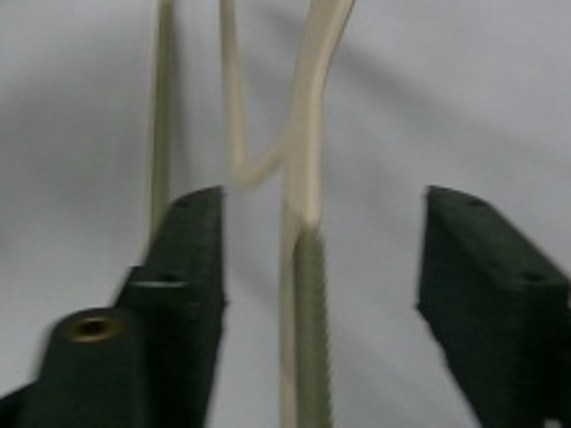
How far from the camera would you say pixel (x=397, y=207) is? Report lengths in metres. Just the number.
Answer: 0.184
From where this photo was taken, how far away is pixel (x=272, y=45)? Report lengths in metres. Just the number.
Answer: 0.243
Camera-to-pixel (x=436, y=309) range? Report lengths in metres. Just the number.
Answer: 0.096
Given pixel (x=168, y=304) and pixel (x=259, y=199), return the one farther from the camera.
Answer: pixel (x=259, y=199)
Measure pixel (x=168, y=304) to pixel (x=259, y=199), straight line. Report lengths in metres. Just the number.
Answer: 0.127
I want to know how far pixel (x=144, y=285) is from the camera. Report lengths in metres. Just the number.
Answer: 0.075
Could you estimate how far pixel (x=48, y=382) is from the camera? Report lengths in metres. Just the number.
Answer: 0.061
